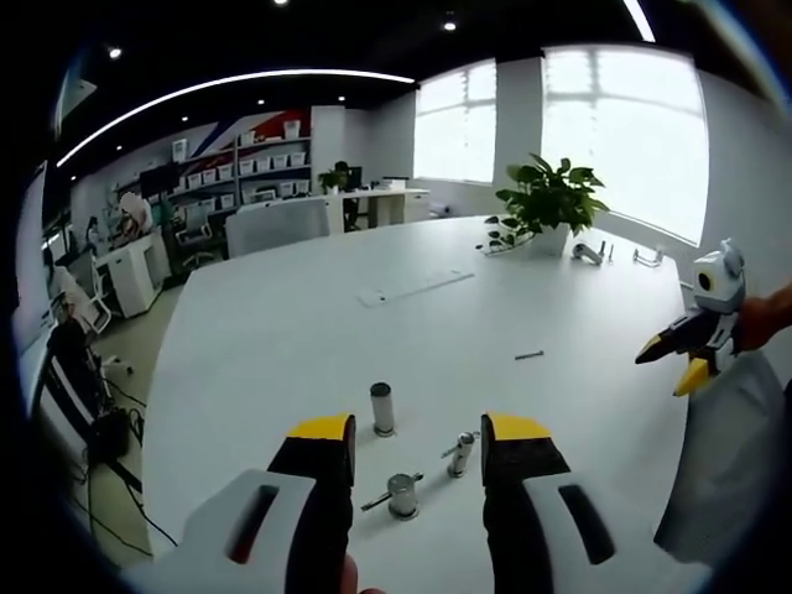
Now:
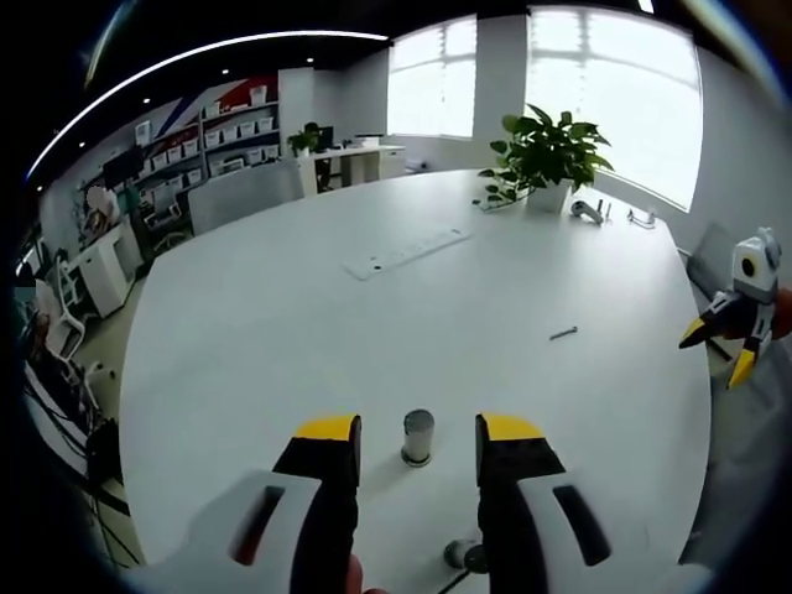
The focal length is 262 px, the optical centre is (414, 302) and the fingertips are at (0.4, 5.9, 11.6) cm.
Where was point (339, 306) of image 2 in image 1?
[349, 324]
